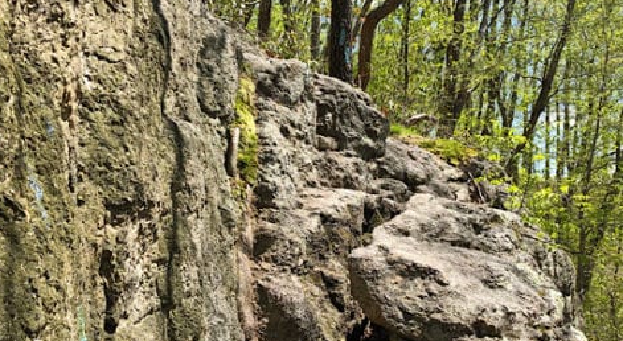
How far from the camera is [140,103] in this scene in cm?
340

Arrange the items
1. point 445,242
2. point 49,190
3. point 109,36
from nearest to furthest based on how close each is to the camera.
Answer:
point 49,190 < point 109,36 < point 445,242

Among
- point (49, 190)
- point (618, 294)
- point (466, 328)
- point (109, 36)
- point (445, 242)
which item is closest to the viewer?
point (49, 190)

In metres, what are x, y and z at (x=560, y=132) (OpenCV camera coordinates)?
(6.75, -1.02, 14.50)

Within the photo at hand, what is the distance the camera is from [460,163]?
29.5 feet

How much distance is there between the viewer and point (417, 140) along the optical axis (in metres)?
9.21

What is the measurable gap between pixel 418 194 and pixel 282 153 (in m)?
2.13

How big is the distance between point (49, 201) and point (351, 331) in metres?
3.70

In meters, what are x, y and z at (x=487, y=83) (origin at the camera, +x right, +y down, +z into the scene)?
(6.13, -3.02, 18.60)

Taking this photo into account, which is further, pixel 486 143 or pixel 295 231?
pixel 486 143

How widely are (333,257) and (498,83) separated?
1416 centimetres

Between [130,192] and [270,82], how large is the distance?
3.28 metres

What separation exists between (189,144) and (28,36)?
1.64 m

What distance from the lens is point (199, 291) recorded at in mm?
3839

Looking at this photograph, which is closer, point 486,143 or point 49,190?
point 49,190

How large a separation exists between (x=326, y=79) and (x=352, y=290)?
3222 mm

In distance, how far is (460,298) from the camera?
4675 millimetres

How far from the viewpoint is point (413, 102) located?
12.7 metres

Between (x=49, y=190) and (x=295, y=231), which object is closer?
(x=49, y=190)

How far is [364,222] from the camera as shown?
6.45m

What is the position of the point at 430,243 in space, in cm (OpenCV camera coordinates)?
(123, 76, 556)

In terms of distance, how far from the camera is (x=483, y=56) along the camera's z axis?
14.0 metres

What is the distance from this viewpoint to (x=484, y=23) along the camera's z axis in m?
15.3
